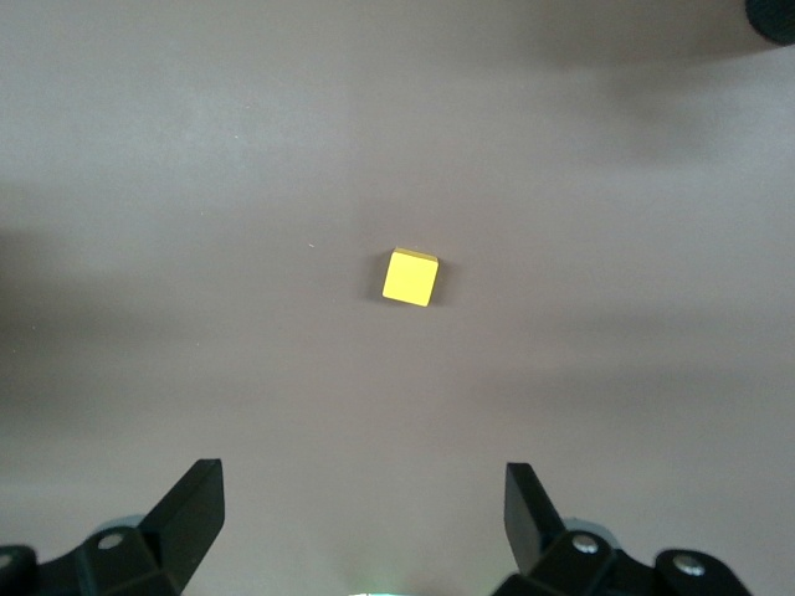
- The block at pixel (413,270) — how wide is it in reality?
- about 2.0 inches
